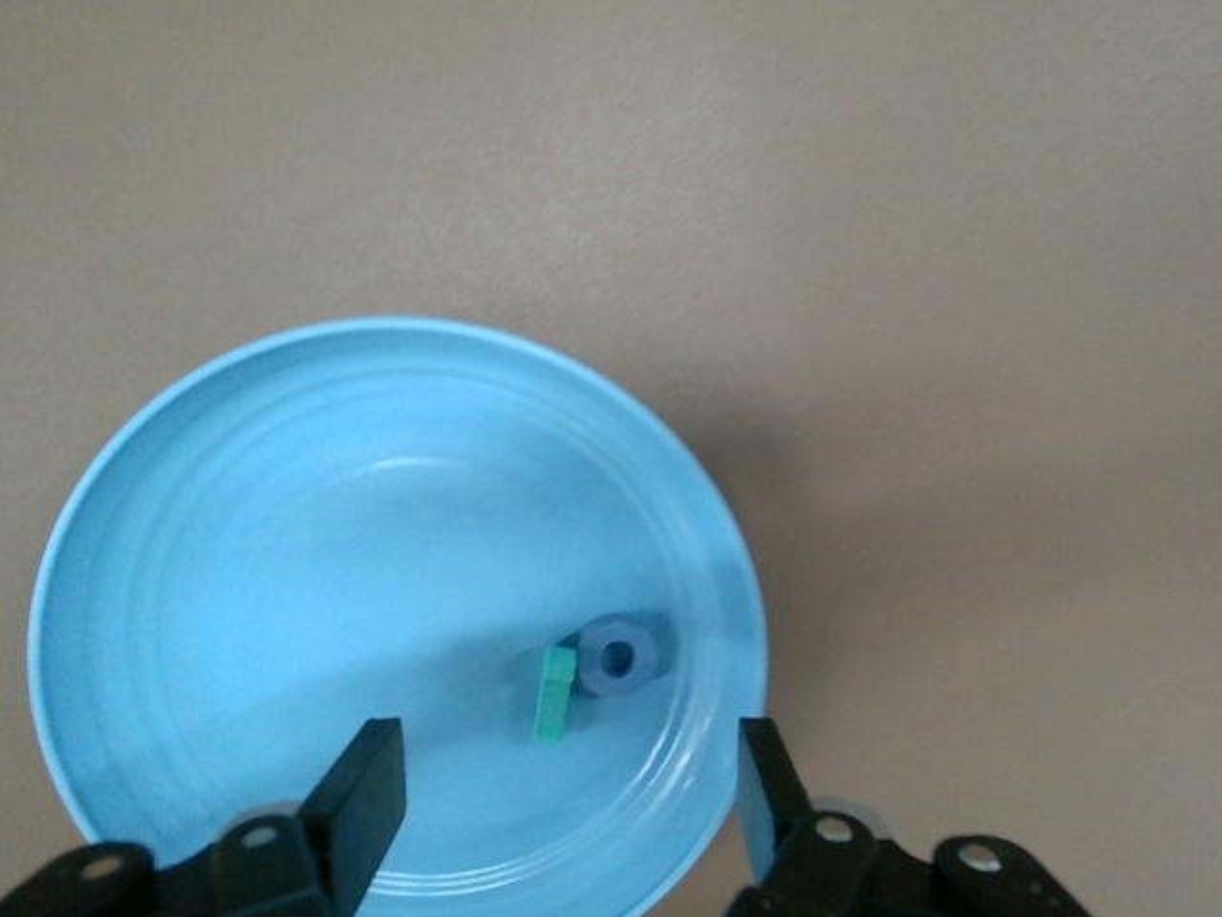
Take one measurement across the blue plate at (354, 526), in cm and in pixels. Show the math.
Physical span ≈ 19.1 cm
Edges: (33, 613), (762, 621)
Span in pixels = √((762 − 33)² + (621 − 613)²) = 729 px
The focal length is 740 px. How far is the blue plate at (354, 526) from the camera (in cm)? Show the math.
Depth = focal length × physical span ÷ span in pixels = 740 × 19.1 ÷ 729 = 19.4 cm
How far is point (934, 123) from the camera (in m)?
0.21
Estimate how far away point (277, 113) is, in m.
0.20
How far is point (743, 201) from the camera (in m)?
0.21
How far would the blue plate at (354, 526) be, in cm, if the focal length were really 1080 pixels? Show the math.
Depth = focal length × physical span ÷ span in pixels = 1080 × 19.1 ÷ 729 = 28.3 cm
